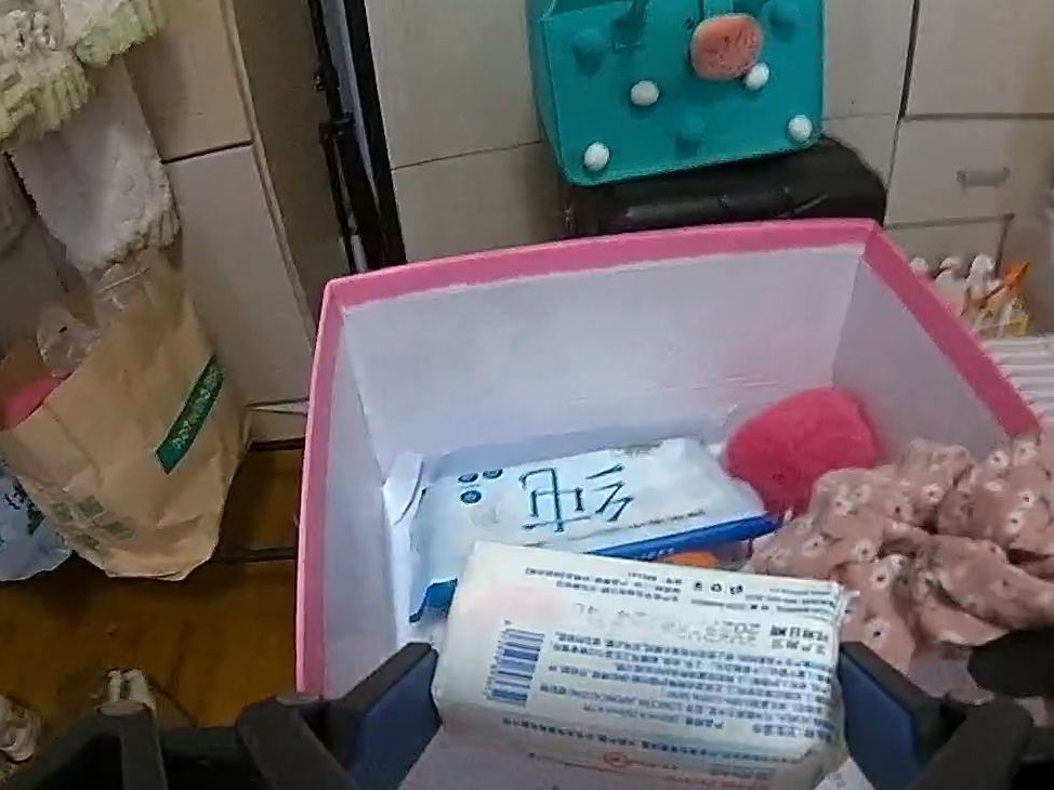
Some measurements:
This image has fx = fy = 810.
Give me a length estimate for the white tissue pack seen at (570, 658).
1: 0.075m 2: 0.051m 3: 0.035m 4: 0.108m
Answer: 1
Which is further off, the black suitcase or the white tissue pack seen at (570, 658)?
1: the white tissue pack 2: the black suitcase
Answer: 2
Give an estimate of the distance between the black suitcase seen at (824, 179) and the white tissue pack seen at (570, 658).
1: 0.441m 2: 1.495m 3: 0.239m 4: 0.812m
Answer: 4
